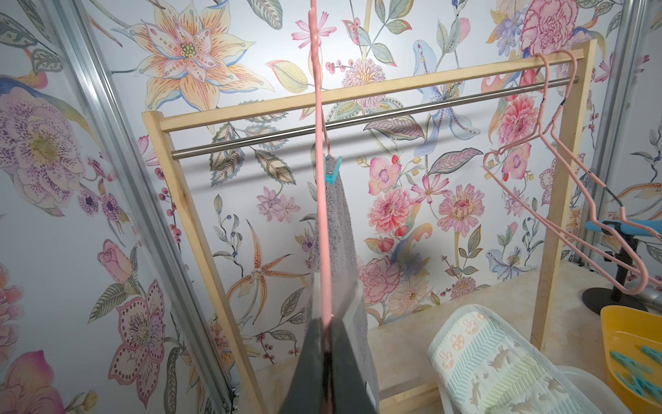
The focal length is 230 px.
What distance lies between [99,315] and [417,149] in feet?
2.100

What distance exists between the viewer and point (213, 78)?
430mm

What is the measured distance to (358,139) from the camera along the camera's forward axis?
0.526 metres

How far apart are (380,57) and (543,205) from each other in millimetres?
673

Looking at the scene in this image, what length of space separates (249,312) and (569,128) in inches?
28.36

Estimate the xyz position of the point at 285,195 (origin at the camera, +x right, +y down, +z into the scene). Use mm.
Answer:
(-95, -15, 520)

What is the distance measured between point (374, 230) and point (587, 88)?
43.5 centimetres

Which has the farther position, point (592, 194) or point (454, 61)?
point (592, 194)

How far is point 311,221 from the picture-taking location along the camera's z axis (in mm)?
550

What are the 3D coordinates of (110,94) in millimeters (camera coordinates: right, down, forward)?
(-364, -168, 387)

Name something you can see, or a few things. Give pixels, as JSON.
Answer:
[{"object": "pink hanger", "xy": [317, 107]}]

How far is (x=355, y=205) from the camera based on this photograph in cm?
56.5

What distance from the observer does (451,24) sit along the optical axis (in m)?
0.510

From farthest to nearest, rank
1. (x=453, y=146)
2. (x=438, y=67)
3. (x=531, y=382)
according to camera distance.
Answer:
(x=453, y=146) > (x=438, y=67) > (x=531, y=382)

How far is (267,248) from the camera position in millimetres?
541

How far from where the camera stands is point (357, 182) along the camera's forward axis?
1.811ft

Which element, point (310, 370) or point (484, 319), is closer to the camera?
point (310, 370)

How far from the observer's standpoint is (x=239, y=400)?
1.864ft
